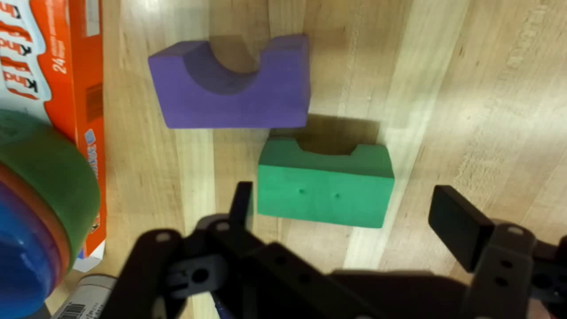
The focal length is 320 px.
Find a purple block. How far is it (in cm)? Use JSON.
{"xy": [213, 98], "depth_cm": 16.1}
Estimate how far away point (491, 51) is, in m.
0.167
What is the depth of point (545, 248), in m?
0.112
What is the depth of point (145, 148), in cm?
23.1
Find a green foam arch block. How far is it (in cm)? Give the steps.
Position in the image: (328, 188)
Edges: (258, 177), (392, 187)
Size in pixels = √((392 - 258)² + (187 - 177)²) = 134 px
Real size ≈ 7.3 cm
Depth = focal length × real size / size in pixels = 320 × 7.3 / 134 = 17.4 cm
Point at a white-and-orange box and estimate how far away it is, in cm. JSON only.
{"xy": [50, 28], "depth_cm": 16.7}
